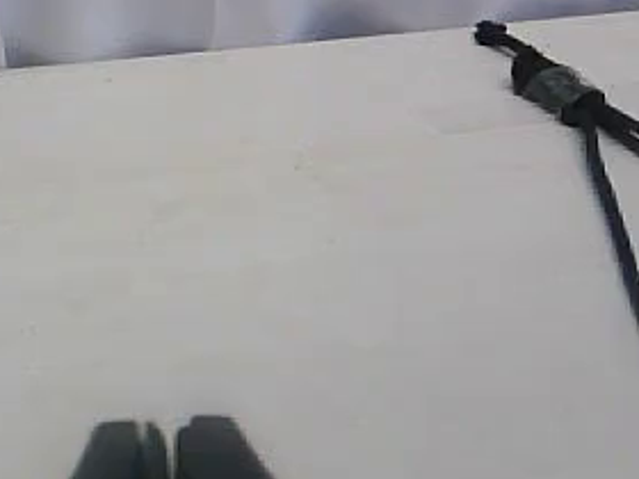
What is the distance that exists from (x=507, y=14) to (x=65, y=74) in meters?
0.285

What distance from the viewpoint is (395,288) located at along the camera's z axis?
19.52 inches

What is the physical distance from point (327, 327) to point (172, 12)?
0.906 feet

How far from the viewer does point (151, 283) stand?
1.588 ft

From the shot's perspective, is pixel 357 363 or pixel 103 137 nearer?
pixel 357 363

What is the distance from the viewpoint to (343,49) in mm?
698

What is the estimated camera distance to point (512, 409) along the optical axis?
437mm

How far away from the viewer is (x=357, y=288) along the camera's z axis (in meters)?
0.494

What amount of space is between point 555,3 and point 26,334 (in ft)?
1.449

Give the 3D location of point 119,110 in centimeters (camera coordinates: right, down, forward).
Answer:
(-11.0, -7.2, 61.4)

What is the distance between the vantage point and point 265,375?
441 millimetres

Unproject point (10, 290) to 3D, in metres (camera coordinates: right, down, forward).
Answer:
(-0.133, 0.022, 0.473)

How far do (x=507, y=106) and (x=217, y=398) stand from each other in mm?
293

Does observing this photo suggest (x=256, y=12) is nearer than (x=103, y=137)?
No

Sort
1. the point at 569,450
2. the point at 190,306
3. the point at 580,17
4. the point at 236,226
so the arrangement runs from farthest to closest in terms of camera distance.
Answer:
the point at 580,17, the point at 236,226, the point at 190,306, the point at 569,450

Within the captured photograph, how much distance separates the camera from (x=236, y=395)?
42.9 cm

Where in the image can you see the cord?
(555,92)

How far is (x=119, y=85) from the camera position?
0.641 metres
